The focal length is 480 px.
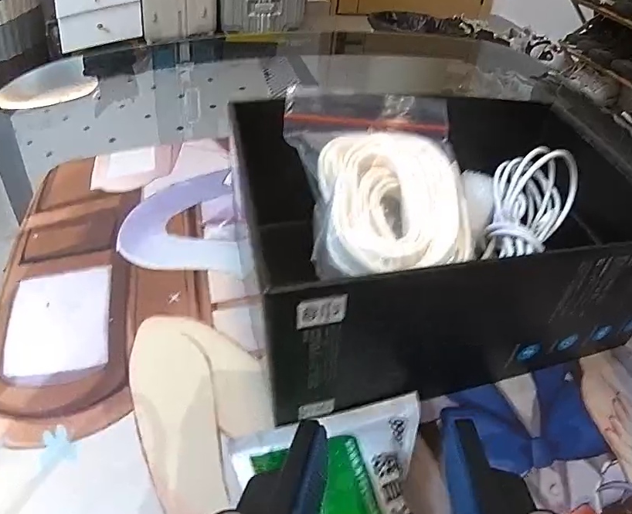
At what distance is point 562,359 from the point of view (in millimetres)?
187

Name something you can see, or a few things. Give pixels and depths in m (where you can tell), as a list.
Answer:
- coiled white cable [530,199]
- black box [453,323]: 0.143 m
- bagged white rope [391,207]

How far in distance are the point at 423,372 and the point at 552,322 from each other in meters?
0.05

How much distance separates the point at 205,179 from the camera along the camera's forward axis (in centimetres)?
28.4

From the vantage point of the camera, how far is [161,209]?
0.856 feet

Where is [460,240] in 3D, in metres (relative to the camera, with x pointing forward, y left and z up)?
(0.171, -0.053, 0.007)

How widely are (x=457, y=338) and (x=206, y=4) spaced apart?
6.448 feet

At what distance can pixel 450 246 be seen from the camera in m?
0.17

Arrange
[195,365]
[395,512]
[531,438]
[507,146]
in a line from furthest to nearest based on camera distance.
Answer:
1. [507,146]
2. [195,365]
3. [531,438]
4. [395,512]

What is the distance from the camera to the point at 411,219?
0.17 metres

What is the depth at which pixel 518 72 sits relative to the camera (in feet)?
1.78

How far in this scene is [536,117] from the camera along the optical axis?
0.23 m

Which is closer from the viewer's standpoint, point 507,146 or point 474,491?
point 474,491

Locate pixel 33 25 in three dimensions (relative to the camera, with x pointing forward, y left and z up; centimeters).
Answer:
(155.0, 120.2, 98.2)

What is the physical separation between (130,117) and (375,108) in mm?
251

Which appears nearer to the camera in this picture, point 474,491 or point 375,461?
point 474,491

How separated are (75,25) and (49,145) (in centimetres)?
169.3

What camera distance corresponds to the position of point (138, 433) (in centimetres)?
16.1
